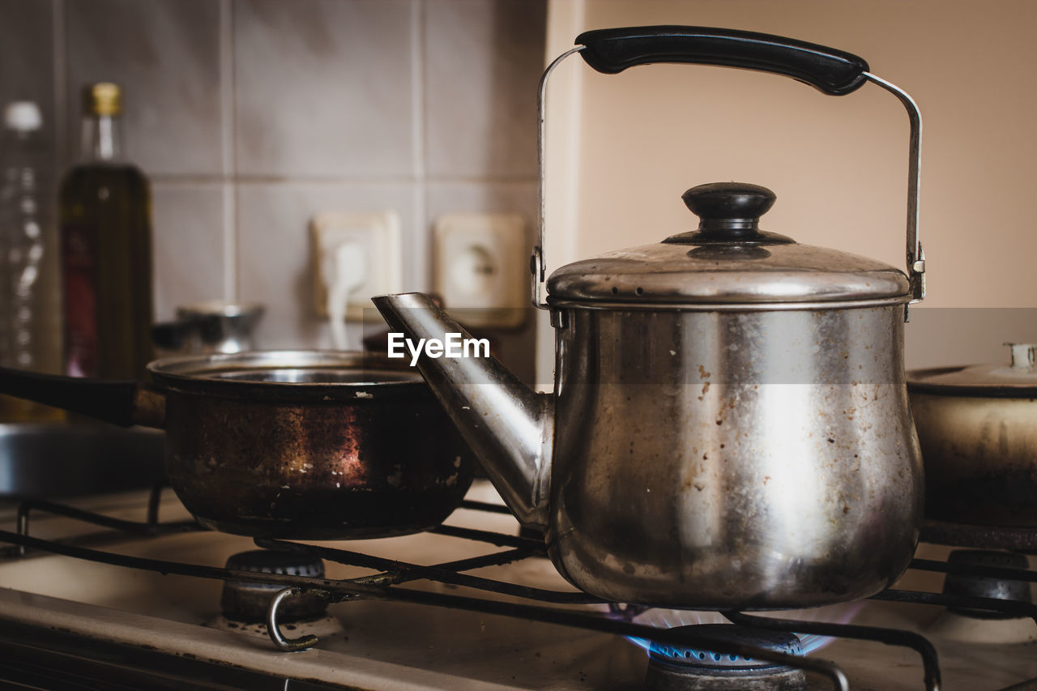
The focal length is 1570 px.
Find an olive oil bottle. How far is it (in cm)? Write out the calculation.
Pixel: (104, 250)
Edges: (103, 82), (109, 377)
Size in pixels = sqrt((109 - 103)^2 + (377 - 82)^2) = 295 px
True size ≈ 26.7 cm
Distance from the camera = focal length * true size / size in pixels = 1570 * 26.7 / 295 = 142.1 cm
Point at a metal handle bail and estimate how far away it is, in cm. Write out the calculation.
Pixel: (911, 185)
Edges: (538, 183), (918, 189)
Size in pixels = sqrt((918 - 538)^2 + (189 - 183)^2) = 380 px
True size ≈ 19.1 cm
Distance from the camera = focal length * true size / size in pixels = 1570 * 19.1 / 380 = 78.9 cm
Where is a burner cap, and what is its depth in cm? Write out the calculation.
Pixel: (265, 592)
Edges: (223, 590), (322, 577)
Size in pixels = sqrt((322 - 223)^2 + (590 - 577)^2) = 100 px
True size ≈ 5.4 cm
Distance from the camera = focal length * true size / size in pixels = 1570 * 5.4 / 100 = 84.8 cm
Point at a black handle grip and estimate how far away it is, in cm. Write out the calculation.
Pixel: (723, 53)
Edges: (576, 40), (866, 67)
Size in pixels = sqrt((866 - 576)^2 + (67 - 40)^2) = 291 px
True size ≈ 14.3 cm
Distance from the camera = focal length * true size / size in pixels = 1570 * 14.3 / 291 = 77.2 cm
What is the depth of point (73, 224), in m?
1.416
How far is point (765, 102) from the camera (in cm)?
111.2
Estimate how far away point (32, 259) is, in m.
1.544
